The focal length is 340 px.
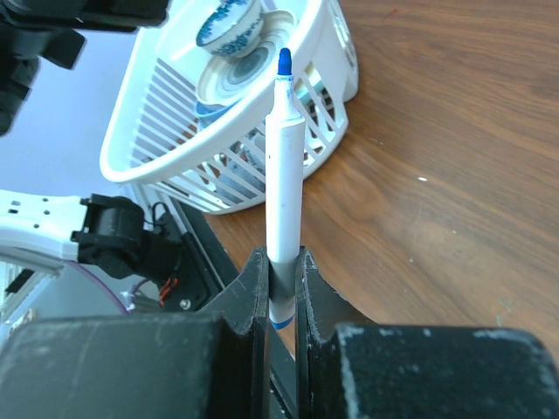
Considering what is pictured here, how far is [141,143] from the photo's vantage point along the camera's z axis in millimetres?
485

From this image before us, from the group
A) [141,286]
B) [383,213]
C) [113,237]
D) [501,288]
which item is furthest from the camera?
[141,286]

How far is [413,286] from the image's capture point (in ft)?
1.045

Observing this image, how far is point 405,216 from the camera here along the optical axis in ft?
1.152

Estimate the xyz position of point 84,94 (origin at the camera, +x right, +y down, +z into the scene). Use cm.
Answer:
(-35.5, -21.1, 59.6)

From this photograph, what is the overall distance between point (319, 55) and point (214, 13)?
0.986 ft

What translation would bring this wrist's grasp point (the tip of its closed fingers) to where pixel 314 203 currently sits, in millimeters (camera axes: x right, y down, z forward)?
(36, -32, 274)

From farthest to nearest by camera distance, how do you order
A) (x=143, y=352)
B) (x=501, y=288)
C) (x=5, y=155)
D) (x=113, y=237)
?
(x=5, y=155)
(x=113, y=237)
(x=501, y=288)
(x=143, y=352)

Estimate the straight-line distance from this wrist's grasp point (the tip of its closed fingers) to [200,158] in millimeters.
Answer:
225

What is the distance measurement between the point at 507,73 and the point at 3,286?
4.179ft

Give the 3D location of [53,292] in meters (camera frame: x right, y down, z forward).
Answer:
(-0.469, 0.157, 0.684)

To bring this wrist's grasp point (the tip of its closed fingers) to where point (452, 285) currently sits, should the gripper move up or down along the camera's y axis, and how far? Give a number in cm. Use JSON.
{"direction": "down", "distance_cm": 4.4}

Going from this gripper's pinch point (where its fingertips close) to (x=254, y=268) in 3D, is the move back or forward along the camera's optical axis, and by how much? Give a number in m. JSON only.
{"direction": "back", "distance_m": 0.034}

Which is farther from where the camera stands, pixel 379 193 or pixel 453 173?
pixel 379 193

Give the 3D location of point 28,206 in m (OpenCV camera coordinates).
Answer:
(-0.284, -0.009, 0.373)

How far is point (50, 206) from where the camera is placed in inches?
15.10

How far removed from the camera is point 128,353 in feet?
0.105

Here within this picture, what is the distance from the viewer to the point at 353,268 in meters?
0.360

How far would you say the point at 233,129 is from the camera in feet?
1.050

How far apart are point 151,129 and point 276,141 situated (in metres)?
0.463

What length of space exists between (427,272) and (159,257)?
33.8 cm

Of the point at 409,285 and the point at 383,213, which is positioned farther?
the point at 383,213

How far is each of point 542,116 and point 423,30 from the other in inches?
8.00

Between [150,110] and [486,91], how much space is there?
45.2cm

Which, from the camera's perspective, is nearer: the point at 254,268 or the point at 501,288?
the point at 254,268

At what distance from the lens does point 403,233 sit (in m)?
0.345

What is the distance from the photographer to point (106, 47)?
573mm
